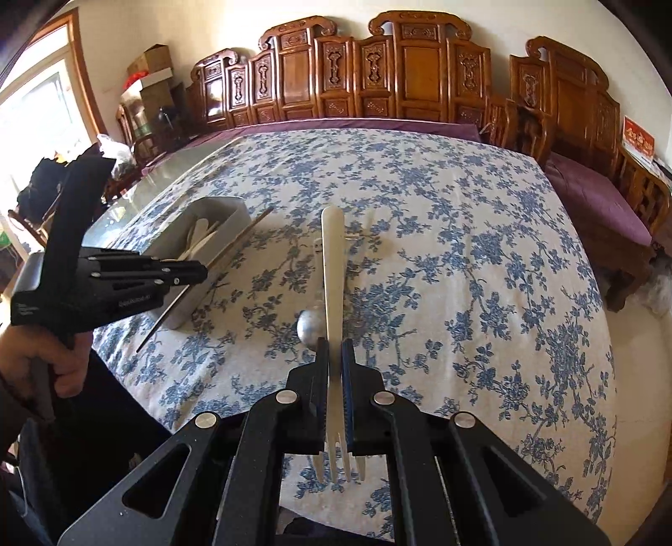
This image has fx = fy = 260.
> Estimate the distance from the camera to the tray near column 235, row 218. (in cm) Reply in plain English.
The camera is separated from the tray near column 235, row 218 by 33 cm.
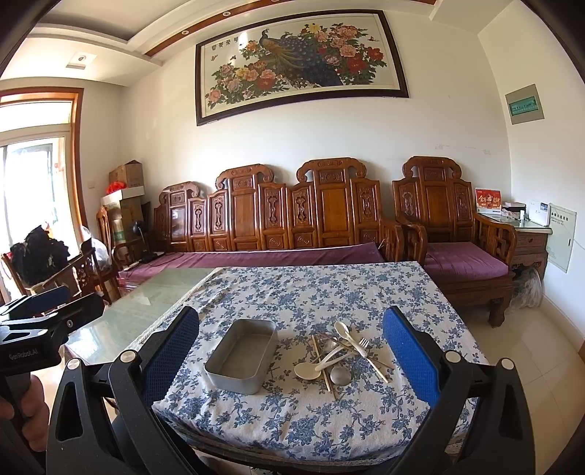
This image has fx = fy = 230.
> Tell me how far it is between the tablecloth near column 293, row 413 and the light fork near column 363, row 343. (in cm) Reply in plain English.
The direct distance between the tablecloth near column 293, row 413 and the light fork near column 363, row 343 works out to 25 cm.
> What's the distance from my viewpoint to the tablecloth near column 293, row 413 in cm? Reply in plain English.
The distance between the lens and the tablecloth near column 293, row 413 is 34 cm.
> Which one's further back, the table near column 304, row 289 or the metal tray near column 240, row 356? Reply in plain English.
Of the table near column 304, row 289 and the metal tray near column 240, row 356, the more distant from the viewpoint is the table.
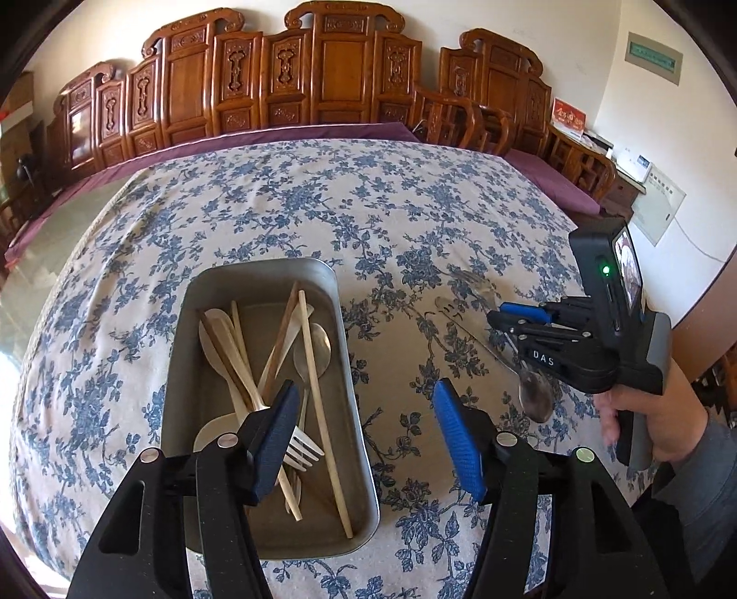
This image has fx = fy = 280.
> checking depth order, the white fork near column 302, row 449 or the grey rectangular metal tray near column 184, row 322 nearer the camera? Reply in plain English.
Measured from the camera, the closer of the white fork near column 302, row 449 and the grey rectangular metal tray near column 184, row 322 is the white fork.
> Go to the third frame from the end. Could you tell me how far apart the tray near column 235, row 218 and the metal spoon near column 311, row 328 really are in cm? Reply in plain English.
In the real scene, the tray near column 235, row 218 and the metal spoon near column 311, row 328 are separated by 19 cm, point to point.
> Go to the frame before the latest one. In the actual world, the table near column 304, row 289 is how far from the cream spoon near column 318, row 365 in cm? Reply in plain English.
Going straight from the table near column 304, row 289 to the cream spoon near column 318, row 365 covers 40 cm.
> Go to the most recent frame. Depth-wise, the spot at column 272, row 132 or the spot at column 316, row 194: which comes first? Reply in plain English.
Of the spot at column 272, row 132 and the spot at column 316, row 194, the one in front from the camera's view is the spot at column 316, row 194.
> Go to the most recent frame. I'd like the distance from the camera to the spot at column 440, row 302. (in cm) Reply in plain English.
The spot at column 440, row 302 lies at roughly 28 cm from the camera.
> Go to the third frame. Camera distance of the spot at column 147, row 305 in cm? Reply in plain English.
In camera coordinates, the spot at column 147, row 305 has a depth of 24 cm.
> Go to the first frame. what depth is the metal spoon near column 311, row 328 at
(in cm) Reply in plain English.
The image puts the metal spoon near column 311, row 328 at a depth of 25 cm.
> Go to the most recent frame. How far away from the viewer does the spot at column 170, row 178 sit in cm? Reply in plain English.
The depth at the spot at column 170, row 178 is 42 cm.
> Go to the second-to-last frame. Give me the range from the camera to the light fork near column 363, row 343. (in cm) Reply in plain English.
Looking through the camera, the light fork near column 363, row 343 is about 51 cm away.
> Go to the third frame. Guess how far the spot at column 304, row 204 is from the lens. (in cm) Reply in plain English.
The spot at column 304, row 204 sits 37 cm from the camera.
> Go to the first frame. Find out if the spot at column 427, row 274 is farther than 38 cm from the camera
no
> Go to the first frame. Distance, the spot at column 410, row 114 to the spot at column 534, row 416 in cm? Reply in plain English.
The actual distance between the spot at column 410, row 114 and the spot at column 534, row 416 is close to 134 cm.
